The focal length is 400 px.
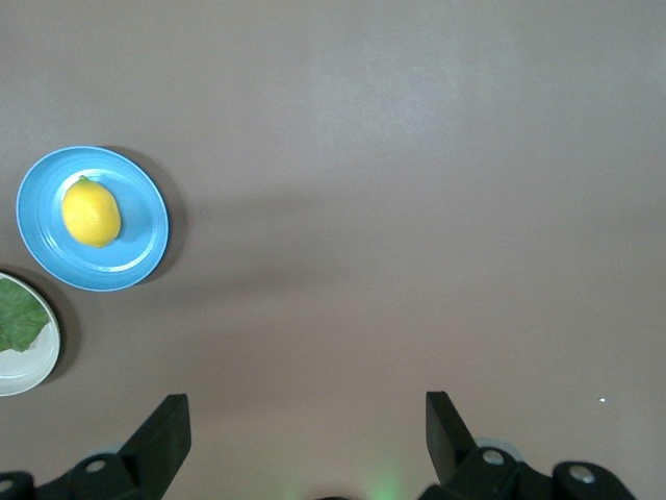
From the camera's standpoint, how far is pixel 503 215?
22.74 inches

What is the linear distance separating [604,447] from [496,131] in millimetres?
573

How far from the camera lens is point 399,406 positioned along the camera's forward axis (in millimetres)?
652

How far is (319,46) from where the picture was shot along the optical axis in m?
0.515

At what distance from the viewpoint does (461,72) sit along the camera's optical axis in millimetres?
527

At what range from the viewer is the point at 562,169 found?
22.19 inches

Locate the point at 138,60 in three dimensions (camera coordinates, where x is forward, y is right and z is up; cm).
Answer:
(51.2, -25.2, 24.5)

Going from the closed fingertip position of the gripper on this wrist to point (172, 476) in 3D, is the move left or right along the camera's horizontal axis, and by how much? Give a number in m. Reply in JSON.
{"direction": "left", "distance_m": 0.044}

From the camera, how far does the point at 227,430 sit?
0.653 m

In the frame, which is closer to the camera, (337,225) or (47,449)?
(337,225)

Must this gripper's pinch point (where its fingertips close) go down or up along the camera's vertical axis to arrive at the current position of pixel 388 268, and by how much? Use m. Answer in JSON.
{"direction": "up", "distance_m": 0.035}

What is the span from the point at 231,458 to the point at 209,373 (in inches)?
6.39

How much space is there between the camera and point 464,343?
2.056ft

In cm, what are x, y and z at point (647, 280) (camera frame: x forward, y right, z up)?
(61.1, 47.9, -4.4)

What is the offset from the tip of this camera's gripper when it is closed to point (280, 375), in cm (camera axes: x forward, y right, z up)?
(46.7, -7.5, -13.4)

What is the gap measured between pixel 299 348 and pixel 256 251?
165 millimetres

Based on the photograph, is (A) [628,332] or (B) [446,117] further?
(A) [628,332]

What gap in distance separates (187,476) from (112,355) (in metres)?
0.245

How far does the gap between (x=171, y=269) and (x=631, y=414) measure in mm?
781

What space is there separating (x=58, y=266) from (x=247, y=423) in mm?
367

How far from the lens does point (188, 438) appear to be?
147mm

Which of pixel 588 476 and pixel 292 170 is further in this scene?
pixel 292 170

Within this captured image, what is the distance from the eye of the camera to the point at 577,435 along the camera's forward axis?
67.8cm

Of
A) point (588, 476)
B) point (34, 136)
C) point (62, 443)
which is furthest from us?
point (62, 443)

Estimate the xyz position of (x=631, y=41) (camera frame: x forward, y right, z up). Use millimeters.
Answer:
(524, 388, 276)

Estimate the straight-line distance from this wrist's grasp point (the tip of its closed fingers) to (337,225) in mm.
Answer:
422

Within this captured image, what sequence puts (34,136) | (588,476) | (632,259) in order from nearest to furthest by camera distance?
(588,476) < (34,136) < (632,259)
